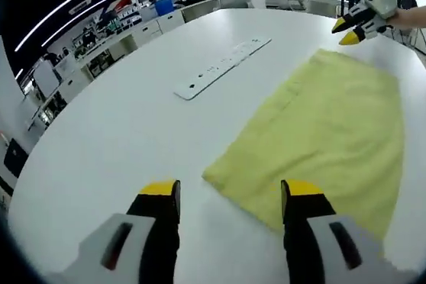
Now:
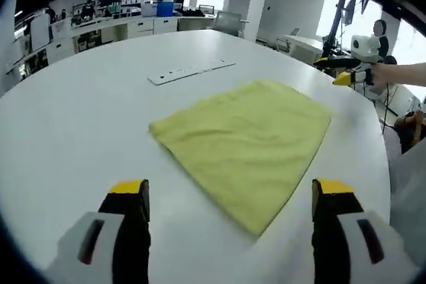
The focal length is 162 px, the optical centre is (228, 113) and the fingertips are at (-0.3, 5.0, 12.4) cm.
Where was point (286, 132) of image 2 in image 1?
[373, 125]
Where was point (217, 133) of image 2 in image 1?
[304, 160]
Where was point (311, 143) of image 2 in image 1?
[398, 132]
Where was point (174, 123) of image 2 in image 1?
[239, 162]
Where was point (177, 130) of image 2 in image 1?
[249, 174]
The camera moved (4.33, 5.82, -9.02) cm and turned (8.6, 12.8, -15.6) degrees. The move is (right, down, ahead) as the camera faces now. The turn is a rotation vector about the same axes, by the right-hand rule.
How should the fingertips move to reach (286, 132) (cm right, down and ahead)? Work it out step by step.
Match in image 1: (373, 125)
Lens distortion: too large to triangulate
Depth by eye ~ 28.2 cm
Right of the camera ~ 10.6 cm
Down from the camera ~ 3.4 cm
Offset = (right, down, depth) - fingertips = (10.6, 3.4, 28.2) - (-0.3, 5.0, 12.4) = (10.9, -1.6, 15.8) cm
Is that point where the fingertips would close? no
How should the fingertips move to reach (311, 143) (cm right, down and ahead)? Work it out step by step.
Match in image 1: (398, 132)
Lens distortion: too large to triangulate
Depth by eye ~ 26.7 cm
Right of the camera ~ 15.4 cm
Down from the camera ~ 5.6 cm
Offset = (right, down, depth) - fingertips = (15.4, 5.6, 26.7) - (-0.3, 5.0, 12.4) = (15.7, 0.6, 14.3) cm
Is that point where the fingertips would close? no
